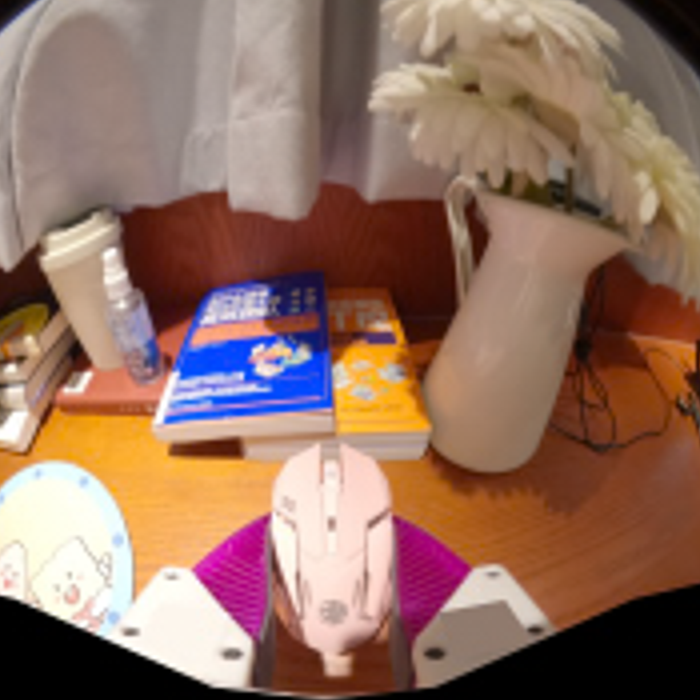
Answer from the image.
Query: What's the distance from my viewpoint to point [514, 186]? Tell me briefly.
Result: Point [514, 186] has a depth from the camera of 16.2 cm.
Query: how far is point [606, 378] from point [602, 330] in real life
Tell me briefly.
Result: distance from point [602, 330] to point [606, 378] is roughly 14.5 cm
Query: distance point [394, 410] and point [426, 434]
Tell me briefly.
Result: Straight-line distance, point [394, 410] to point [426, 434]: 3.2 cm.
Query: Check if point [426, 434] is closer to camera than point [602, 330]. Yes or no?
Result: Yes.
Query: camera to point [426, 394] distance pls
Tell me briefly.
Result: Point [426, 394] appears at a camera distance of 29.0 cm.
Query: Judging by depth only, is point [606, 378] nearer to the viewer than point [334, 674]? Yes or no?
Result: No.
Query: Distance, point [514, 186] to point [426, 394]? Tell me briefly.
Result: Straight-line distance, point [514, 186] to point [426, 394]: 18.3 cm.
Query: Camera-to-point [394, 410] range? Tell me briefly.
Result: In camera coordinates, point [394, 410] has a depth of 27.5 cm.
